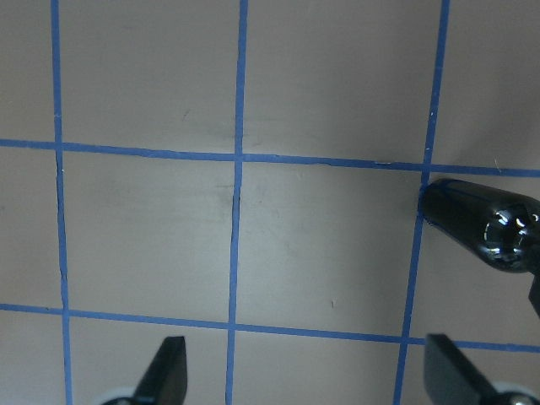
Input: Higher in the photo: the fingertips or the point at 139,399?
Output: In the photo, the fingertips appear higher than the point at 139,399.
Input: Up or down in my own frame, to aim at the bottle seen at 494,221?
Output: For the fingers to point right at the bottle seen at 494,221, the wrist-cam view says move up.
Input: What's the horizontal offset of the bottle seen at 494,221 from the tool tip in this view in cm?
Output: The left/right gap between the gripper fingers and the bottle seen at 494,221 measures 18.6 cm right.
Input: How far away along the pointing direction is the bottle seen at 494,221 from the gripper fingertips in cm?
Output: The bottle seen at 494,221 lies ahead of the gripper tips, along the gripper axis, by 19.1 cm.
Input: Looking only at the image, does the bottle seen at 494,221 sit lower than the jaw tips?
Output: No.
